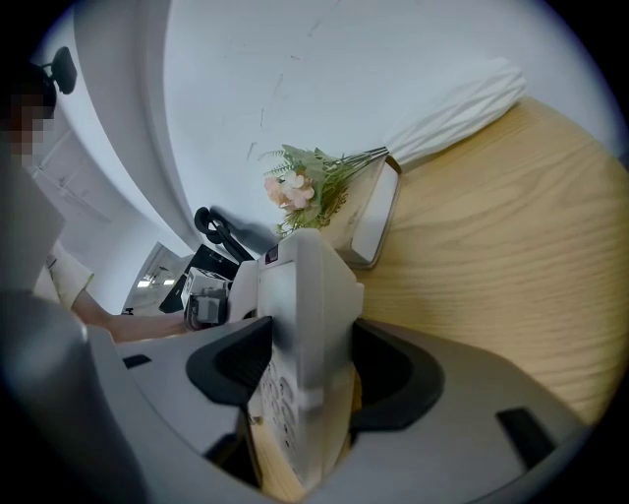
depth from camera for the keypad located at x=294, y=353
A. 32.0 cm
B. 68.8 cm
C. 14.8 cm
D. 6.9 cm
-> D. 6.9 cm
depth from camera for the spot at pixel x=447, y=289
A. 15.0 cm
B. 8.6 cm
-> B. 8.6 cm
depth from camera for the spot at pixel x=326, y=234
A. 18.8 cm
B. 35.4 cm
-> A. 18.8 cm
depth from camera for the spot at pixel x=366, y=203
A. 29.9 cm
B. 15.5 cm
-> B. 15.5 cm
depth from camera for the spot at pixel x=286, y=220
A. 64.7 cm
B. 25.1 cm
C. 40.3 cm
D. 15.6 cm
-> B. 25.1 cm
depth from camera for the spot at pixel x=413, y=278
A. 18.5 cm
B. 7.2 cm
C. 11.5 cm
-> C. 11.5 cm
